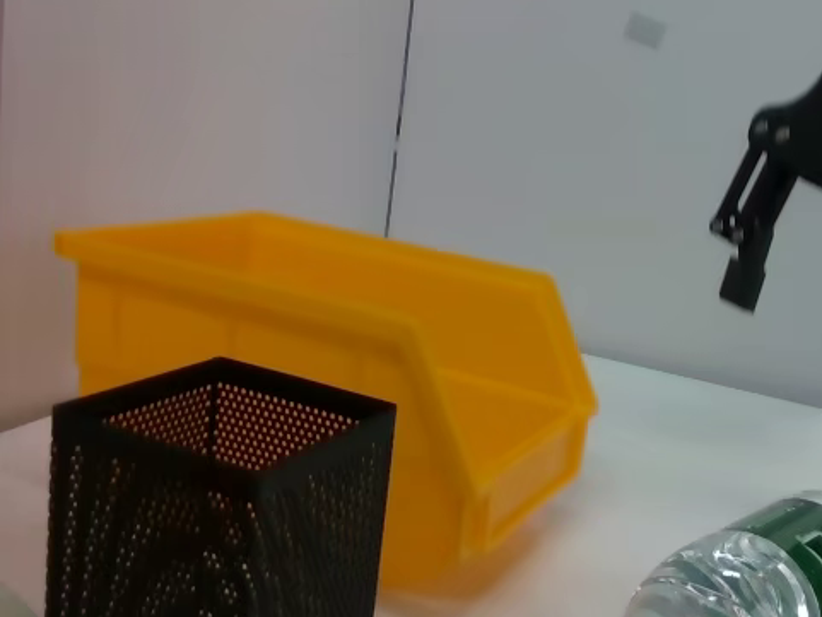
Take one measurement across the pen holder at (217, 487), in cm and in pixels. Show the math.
Physical span ≈ 9.6 cm
Edges: (51, 521), (382, 531)
Span in the image = sqrt((382 - 51)^2 + (531 - 521)^2) = 331 px
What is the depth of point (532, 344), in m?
0.52
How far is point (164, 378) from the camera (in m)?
0.33
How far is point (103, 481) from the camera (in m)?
0.29
